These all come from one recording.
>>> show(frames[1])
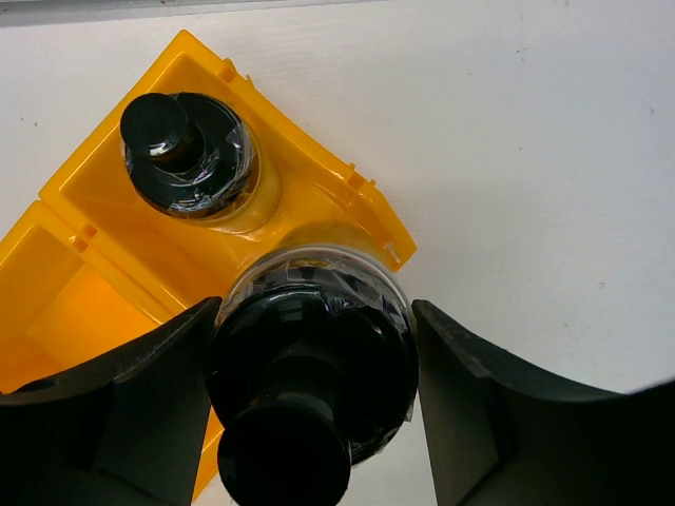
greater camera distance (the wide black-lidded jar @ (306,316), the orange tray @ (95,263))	orange tray
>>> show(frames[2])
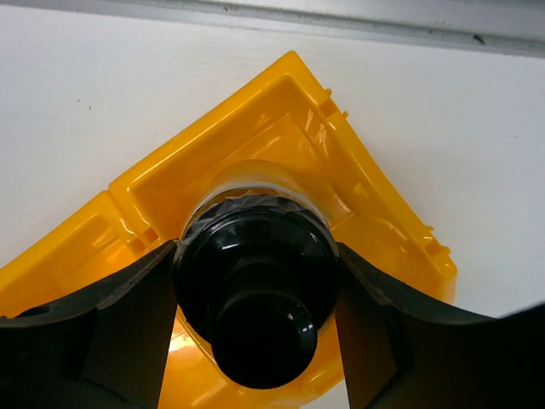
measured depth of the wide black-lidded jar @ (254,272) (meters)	0.10
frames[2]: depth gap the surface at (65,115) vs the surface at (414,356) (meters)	0.19
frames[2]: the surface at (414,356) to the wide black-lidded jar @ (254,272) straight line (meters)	0.05
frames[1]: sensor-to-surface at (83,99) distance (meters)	0.29
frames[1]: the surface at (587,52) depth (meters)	0.29
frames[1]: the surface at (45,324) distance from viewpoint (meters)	0.29
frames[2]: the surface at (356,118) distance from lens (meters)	0.24
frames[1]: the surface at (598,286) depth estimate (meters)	0.30
